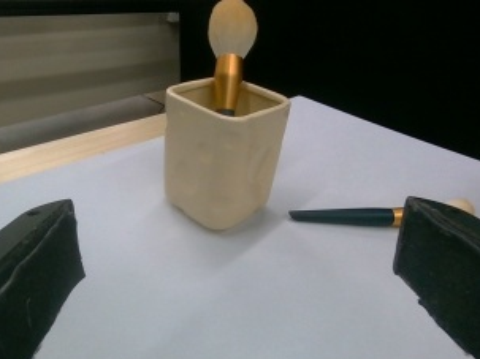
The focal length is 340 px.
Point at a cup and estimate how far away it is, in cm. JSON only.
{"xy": [222, 147], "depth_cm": 24.7}
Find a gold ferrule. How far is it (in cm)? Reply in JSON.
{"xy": [228, 60], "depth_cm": 28.7}
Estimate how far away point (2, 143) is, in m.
1.381
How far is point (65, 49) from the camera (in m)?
1.379
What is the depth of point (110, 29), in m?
1.470
